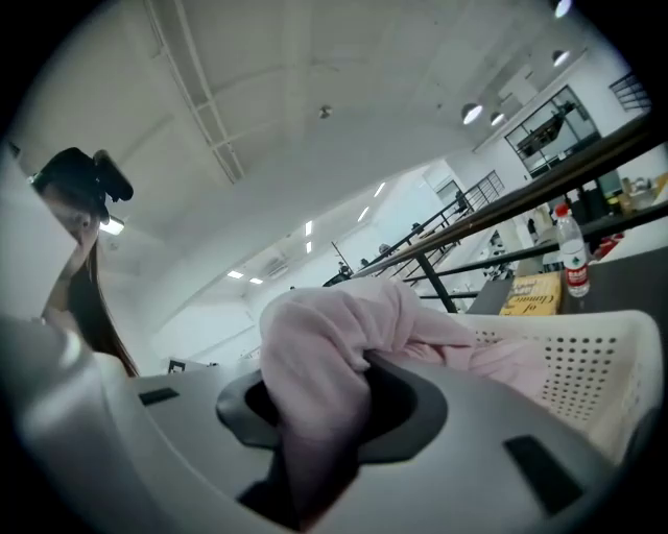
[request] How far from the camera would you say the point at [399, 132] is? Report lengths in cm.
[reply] Looks like 277.7 centimeters.
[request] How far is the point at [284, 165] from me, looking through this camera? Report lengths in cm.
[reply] It's about 237.2 centimeters away.
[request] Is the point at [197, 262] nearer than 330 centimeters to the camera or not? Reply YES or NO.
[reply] YES
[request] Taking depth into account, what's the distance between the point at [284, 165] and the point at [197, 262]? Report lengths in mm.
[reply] Estimated: 2167 millimeters.
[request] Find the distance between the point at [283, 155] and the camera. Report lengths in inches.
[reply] Roughly 92.9 inches.
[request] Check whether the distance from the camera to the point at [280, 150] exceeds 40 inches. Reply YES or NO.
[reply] YES
